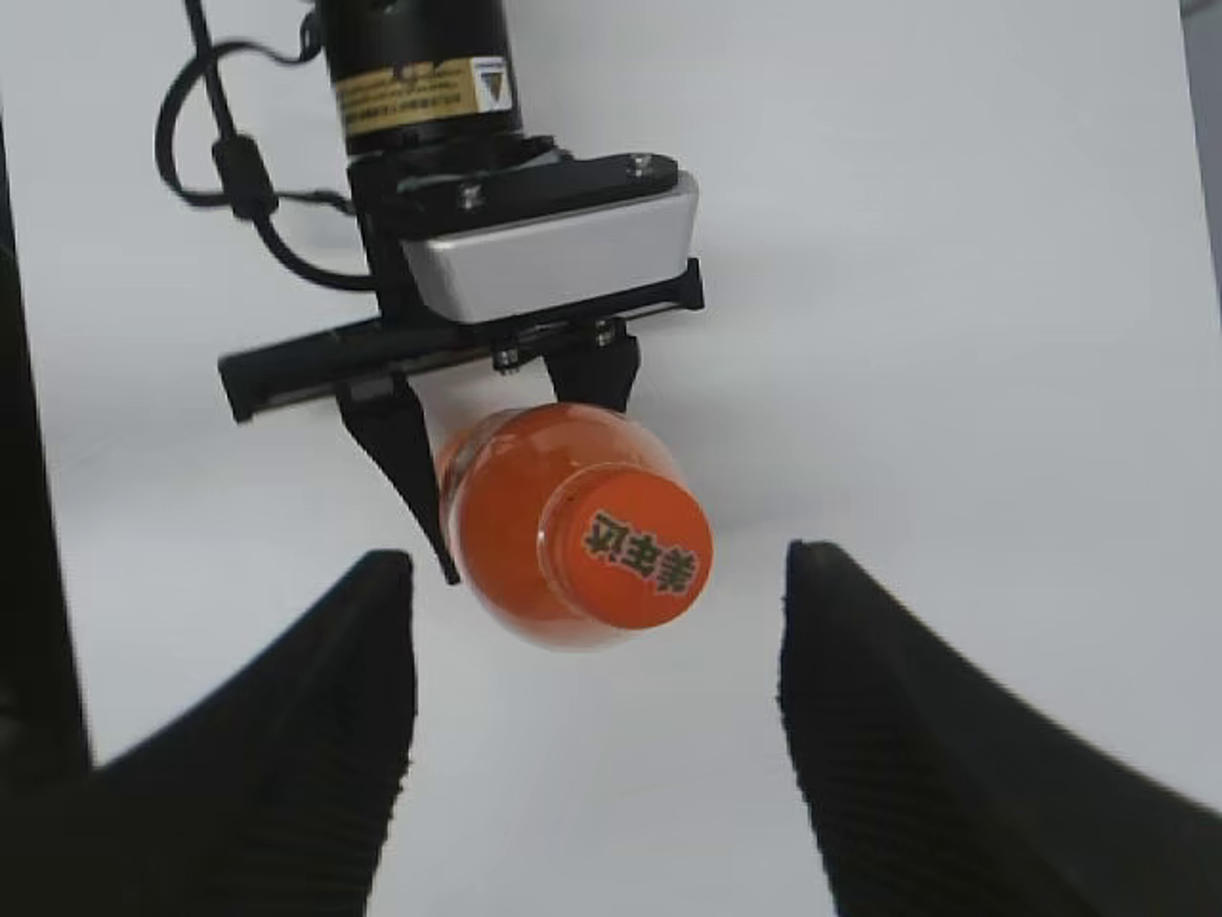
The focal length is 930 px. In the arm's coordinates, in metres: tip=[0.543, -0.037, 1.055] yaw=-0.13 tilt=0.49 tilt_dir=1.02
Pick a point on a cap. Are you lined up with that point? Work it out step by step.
Cap: at (629, 541)
Going straight down, the gripper lands at: (530, 559)
Error right in the image: about 0.015 m
Error up in the image: about 0.005 m
Image right, in the arm's axes = (cos(yaw), sin(yaw)) = (cos(-0.13), sin(-0.13)) = (0.992, -0.130)
Image up, in the arm's axes = (-sin(yaw), cos(yaw)) = (0.130, 0.992)
Move = error right * image right + error up * image up = 0.015 * (0.992, -0.130) + 0.005 * (0.130, 0.992) = (0.016, 0.003) m
New position = tip + move = (0.543, -0.037) + (0.016, 0.003) = (0.559, -0.034) m
Distance to move = sqrt(0.016^2 + 0.003^2) = 0.016 m
Lined up (within 0.02 m)? 0.016 < 0.02, so yes
